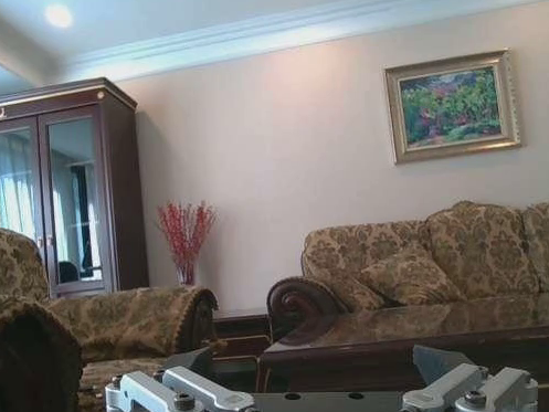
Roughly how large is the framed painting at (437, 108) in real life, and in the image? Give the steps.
Physical size ≈ 80.0 cm
Opposite edges: (391, 115), (515, 97)
Size in the image = √((515 − 391)² + (115 − 97)²) = 125 px
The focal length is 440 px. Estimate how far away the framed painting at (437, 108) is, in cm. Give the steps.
Depth = focal length × physical size / size in the image = 440 × 80.0 / 125 = 281.6 cm
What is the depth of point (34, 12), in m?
2.791
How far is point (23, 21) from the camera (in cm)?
286.2
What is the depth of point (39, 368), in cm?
76.9
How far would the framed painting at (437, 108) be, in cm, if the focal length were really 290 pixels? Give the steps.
Depth = focal length × physical size / size in the image = 290 × 80.0 / 125 = 185.6 cm
